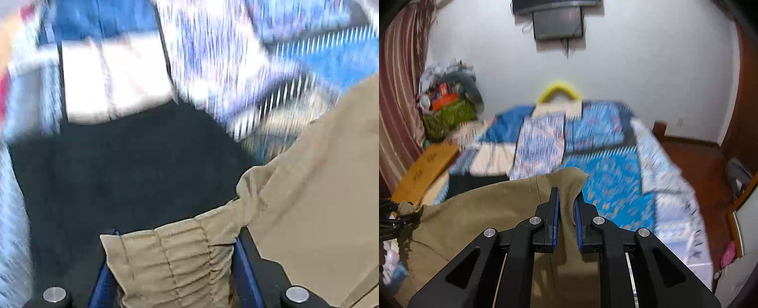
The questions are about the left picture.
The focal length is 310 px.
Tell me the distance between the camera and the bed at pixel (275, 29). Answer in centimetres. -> Approx. 50 cm
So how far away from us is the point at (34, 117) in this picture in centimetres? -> Approx. 34 cm
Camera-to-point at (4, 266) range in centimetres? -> Approx. 24 cm
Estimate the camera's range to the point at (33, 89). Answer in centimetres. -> Approx. 36 cm
